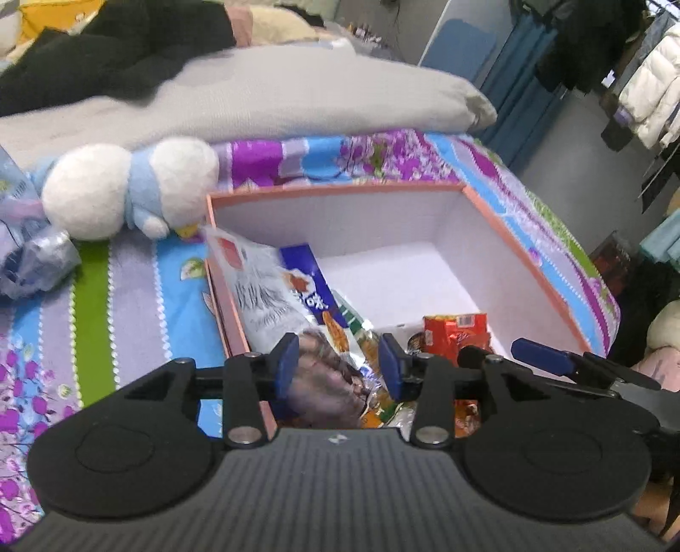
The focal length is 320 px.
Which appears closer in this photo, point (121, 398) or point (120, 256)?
point (121, 398)

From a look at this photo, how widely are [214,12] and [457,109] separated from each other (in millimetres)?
696

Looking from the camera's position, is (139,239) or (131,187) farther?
(139,239)

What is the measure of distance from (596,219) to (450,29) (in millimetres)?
1560

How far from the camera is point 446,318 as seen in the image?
15.22 inches

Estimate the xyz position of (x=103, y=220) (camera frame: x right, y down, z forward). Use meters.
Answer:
(-0.238, -0.048, 0.255)

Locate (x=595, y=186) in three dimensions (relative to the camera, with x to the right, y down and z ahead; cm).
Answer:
(175.3, -55.1, 159.3)

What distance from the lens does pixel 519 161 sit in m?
2.03

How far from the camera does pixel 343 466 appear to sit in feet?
0.17

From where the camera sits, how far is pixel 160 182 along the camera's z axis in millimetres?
283

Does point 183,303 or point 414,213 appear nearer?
point 183,303

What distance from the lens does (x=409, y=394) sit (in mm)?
98

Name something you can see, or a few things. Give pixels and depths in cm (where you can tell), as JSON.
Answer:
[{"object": "crumpled plastic bag", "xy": [34, 255]}, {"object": "blue bag", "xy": [305, 271], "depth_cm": 33.6}, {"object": "floral sheet", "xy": [106, 305], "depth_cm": 26.7}, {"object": "orange-red pack", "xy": [459, 328]}, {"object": "grey-white bag", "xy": [262, 289]}, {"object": "grey duvet", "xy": [298, 92], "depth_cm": 54.4}]

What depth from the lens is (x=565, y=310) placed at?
298mm

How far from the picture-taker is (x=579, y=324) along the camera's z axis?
0.46 m

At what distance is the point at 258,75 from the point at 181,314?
523 millimetres

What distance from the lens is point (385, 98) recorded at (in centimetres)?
64.7
